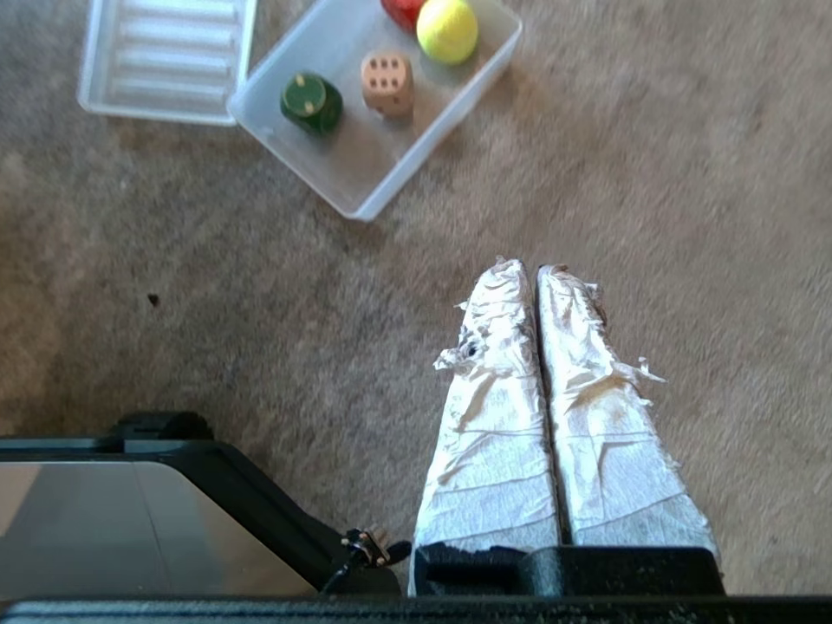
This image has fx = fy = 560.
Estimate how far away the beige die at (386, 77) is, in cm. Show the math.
Real size ≈ 6.6 cm
Opposite edges: (384, 53), (391, 117)
Apparent size = √((391 − 384)² + (117 − 53)²) = 64 px
Distance = focal length × real size ÷ apparent size = 560 × 6.6 ÷ 64 = 57.8 cm
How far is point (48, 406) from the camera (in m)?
0.641
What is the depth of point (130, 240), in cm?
64.3
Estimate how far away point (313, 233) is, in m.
0.640
